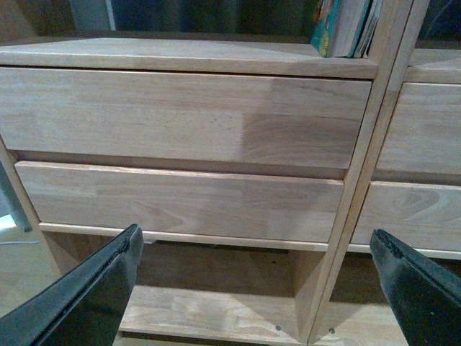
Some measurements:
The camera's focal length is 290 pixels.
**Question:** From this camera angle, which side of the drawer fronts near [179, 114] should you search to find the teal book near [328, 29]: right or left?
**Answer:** Right.

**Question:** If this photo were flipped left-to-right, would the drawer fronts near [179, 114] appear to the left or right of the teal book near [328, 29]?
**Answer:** Right.

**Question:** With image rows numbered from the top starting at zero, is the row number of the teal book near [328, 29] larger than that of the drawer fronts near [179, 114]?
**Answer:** No.

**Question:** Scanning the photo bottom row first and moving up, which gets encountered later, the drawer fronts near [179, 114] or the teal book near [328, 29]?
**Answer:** The teal book.

